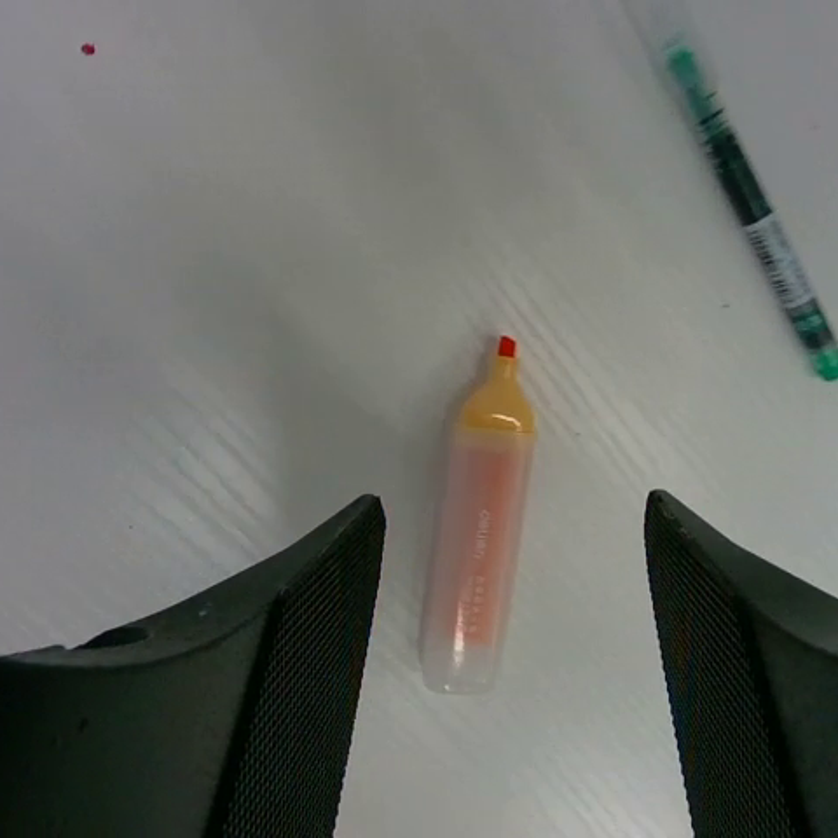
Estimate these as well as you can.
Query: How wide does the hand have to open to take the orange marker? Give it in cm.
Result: Close to 2.3 centimeters.
